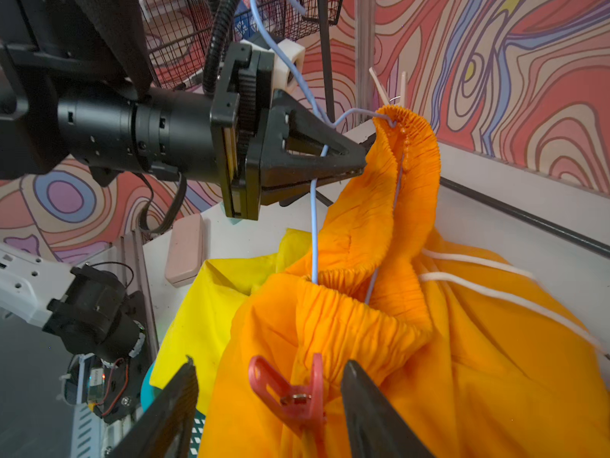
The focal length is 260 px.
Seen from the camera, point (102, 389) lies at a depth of 33.7 centimetres.
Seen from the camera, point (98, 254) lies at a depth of 56.8 centimetres.
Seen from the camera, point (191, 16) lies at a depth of 45.1 centimetres.
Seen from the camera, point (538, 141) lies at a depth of 53.7 centimetres.
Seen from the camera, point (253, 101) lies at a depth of 16.4 centimetres.
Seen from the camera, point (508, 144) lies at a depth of 57.8 centimetres.
